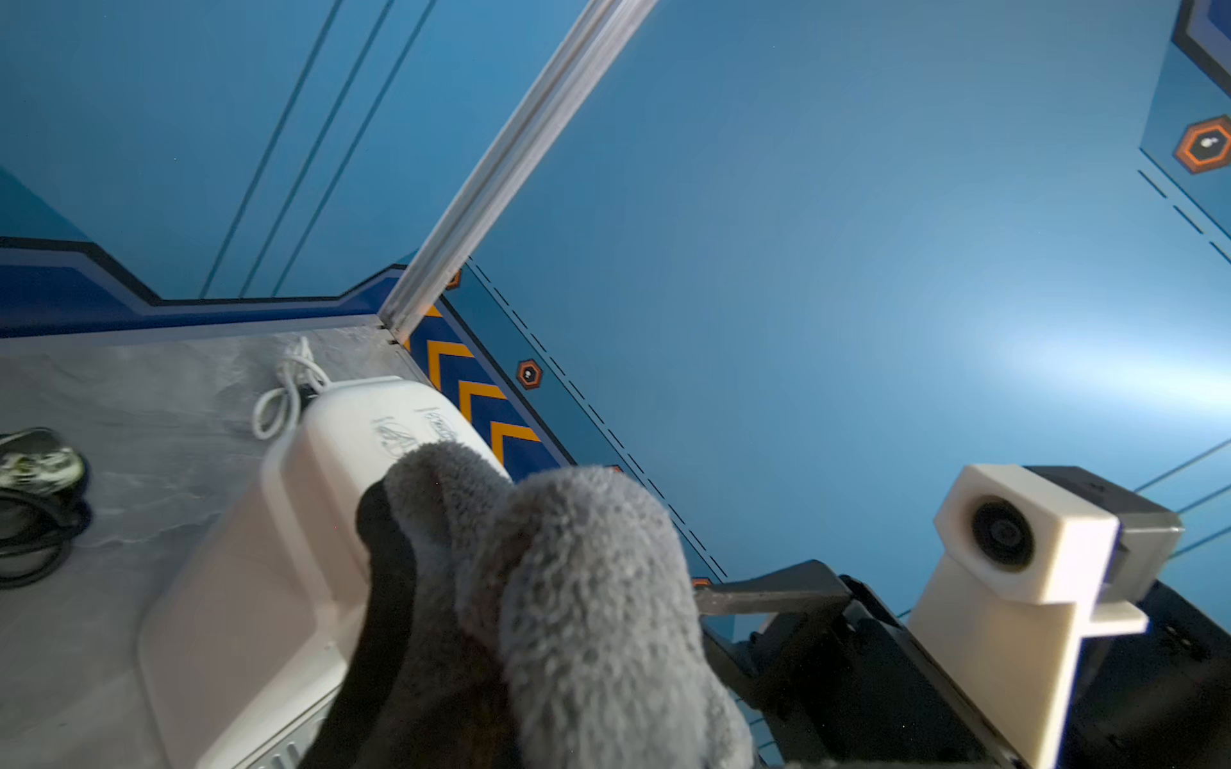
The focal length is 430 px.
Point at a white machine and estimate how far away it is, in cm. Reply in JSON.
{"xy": [250, 634], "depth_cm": 22.5}
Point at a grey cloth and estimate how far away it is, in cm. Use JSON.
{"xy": [553, 671], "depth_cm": 5.0}
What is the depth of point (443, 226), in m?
0.640
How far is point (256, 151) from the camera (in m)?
0.382
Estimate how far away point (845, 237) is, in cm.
50.5
